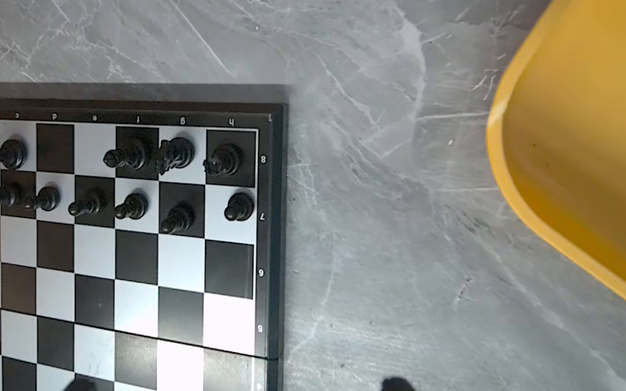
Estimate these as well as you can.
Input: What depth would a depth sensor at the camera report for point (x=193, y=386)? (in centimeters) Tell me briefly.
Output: About 30.9 centimeters.
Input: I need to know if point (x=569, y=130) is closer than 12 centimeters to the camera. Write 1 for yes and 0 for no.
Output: 0
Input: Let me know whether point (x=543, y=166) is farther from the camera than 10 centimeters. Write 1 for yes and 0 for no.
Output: 1
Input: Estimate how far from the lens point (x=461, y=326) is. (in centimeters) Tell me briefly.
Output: Somewhere near 29.3 centimeters.
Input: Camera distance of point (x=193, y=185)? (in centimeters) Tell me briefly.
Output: 28.8 centimeters.
